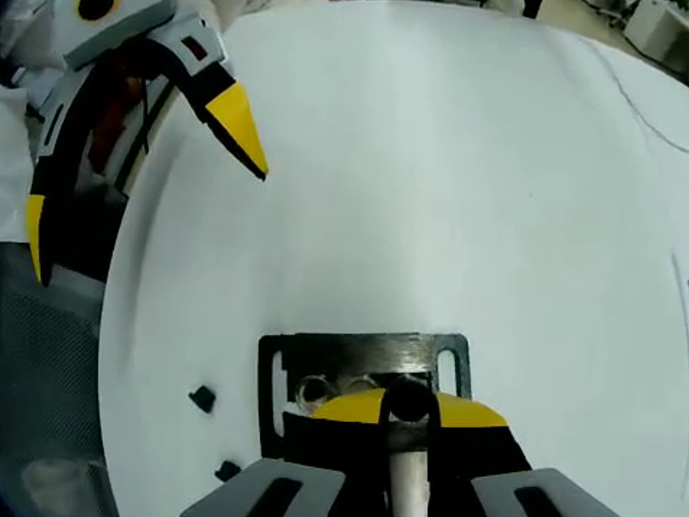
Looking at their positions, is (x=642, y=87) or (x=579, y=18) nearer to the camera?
(x=642, y=87)

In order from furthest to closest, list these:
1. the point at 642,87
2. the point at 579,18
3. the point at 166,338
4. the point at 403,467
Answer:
the point at 579,18, the point at 642,87, the point at 166,338, the point at 403,467

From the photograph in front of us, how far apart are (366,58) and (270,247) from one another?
0.798 feet

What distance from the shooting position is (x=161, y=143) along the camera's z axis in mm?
286

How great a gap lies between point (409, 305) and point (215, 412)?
159 mm

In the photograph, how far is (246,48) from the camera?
13.33 inches

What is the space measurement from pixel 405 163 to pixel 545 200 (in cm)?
12.5

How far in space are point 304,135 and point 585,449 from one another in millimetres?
354

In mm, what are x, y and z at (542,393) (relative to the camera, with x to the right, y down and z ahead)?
(132, 97, 166)

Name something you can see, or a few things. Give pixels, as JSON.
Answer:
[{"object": "stopper", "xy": [409, 405]}]

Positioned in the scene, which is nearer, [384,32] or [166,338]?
[166,338]

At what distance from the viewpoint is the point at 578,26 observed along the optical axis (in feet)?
4.968

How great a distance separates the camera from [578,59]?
289 millimetres

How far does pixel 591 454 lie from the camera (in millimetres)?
140

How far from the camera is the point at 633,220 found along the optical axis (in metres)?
0.198

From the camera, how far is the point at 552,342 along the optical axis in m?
0.177

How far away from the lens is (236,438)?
0.179 meters

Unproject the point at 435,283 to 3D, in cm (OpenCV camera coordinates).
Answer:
(6.2, 1.8, 20.3)
